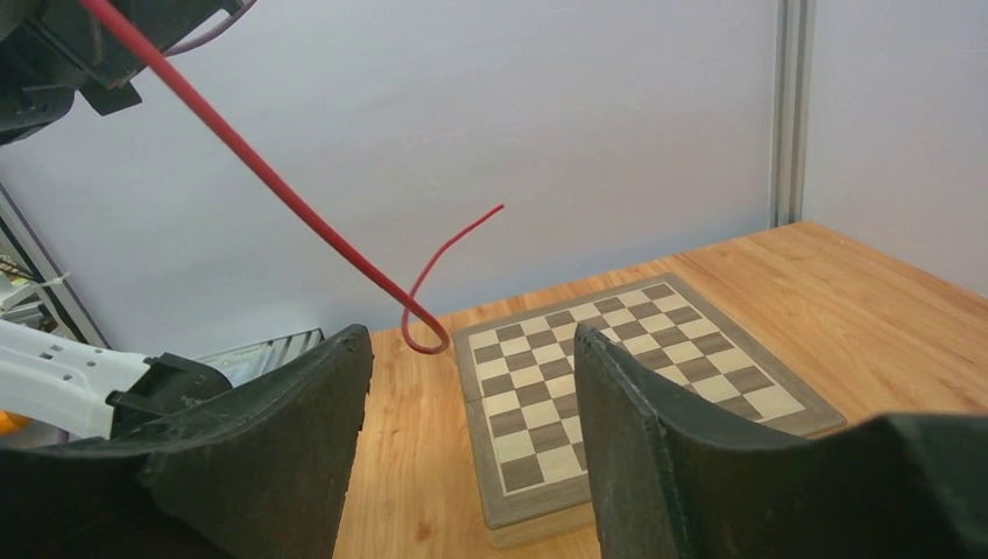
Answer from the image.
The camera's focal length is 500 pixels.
Query: Checking alignment with the chessboard seen at column 653, row 315: does the arm go left or right?
Result: Right.
Query: After a 50 centimeters push forward along its pointing axis, is the end effector still shy of the chessboard seen at column 653, row 315? True or false?
Result: False.
